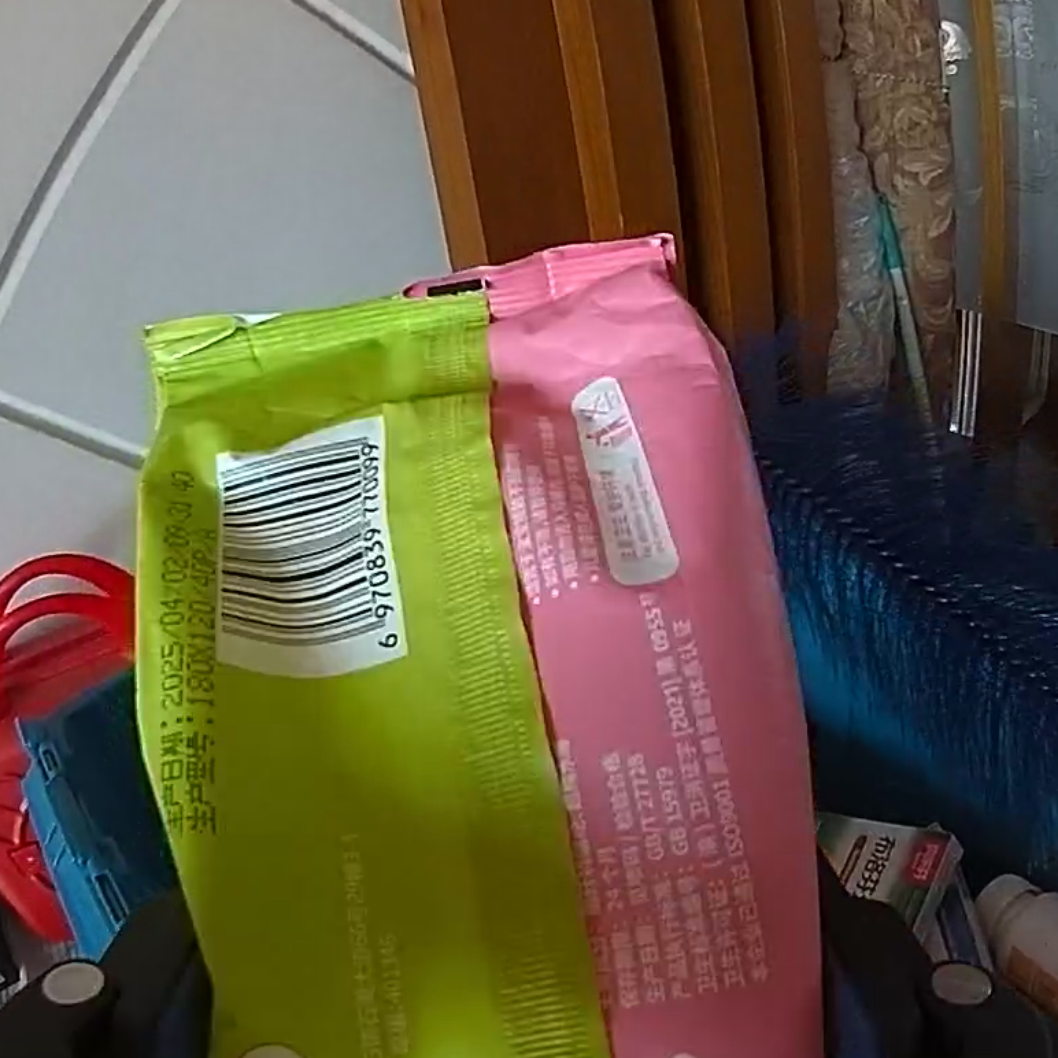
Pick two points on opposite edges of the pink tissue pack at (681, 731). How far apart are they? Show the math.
True size ≈ 3.0 cm
Endpoints: (557, 762), (799, 702)
Size in the image = √((799 - 557)² + (762 - 702)²) = 249 px
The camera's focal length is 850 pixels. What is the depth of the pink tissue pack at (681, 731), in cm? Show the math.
Depth = focal length × true size / size in the image = 850 × 3.0 / 249 = 10.2 cm
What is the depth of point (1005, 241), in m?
1.112
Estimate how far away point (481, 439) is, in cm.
11.4
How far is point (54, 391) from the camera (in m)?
0.588
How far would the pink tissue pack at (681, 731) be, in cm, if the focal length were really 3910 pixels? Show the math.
Depth = focal length × true size / size in the image = 3910 × 3.0 / 249 = 47.1 cm
